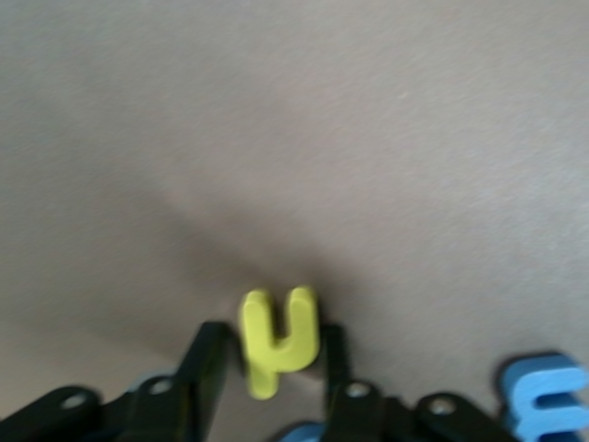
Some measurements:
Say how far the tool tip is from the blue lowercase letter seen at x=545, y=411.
My estimate: 0.089 m.
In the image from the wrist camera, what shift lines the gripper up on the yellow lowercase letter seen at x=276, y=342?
Correction is 0.003 m right and 0.014 m up.
